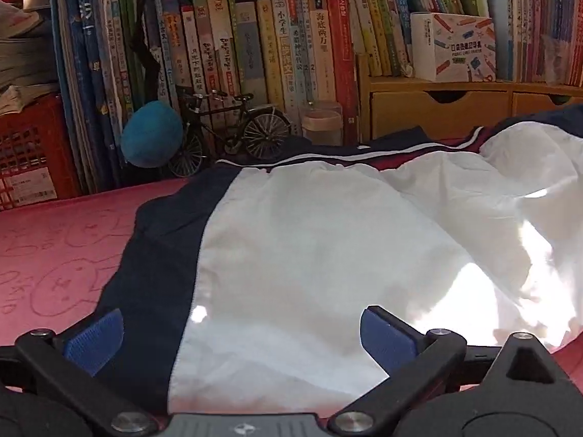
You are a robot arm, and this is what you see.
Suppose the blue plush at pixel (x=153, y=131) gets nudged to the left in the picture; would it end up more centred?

no

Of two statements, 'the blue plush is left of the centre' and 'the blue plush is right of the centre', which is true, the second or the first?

the first

